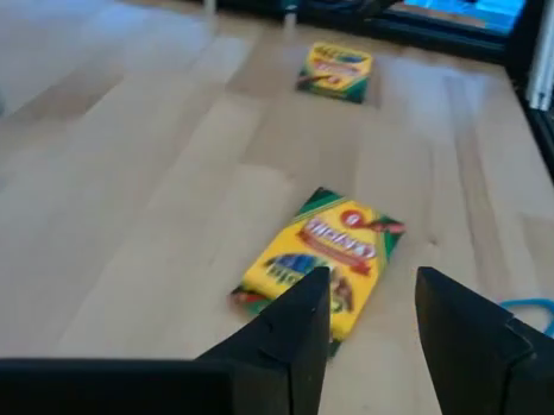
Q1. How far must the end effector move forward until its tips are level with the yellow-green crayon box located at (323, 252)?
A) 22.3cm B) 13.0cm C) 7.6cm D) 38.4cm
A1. B)

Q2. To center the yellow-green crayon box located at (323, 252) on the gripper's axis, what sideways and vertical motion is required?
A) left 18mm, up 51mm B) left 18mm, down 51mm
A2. B)

